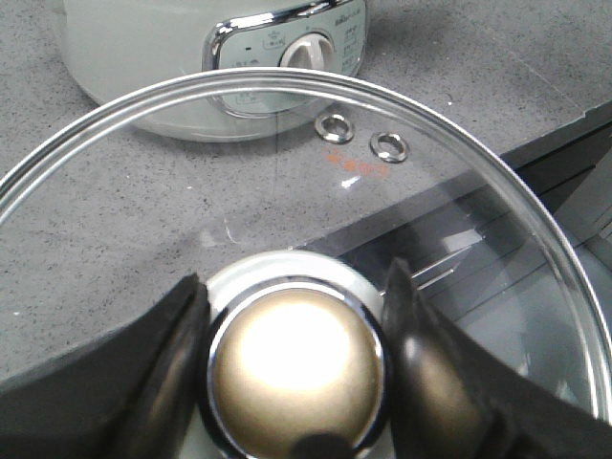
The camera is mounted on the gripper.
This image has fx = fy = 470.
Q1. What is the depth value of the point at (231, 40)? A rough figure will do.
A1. Roughly 27 centimeters

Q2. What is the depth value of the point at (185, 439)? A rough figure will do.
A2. Roughly 10 centimeters

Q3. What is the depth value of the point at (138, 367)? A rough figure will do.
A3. Roughly 8 centimeters

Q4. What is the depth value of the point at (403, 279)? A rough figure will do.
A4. Roughly 11 centimeters

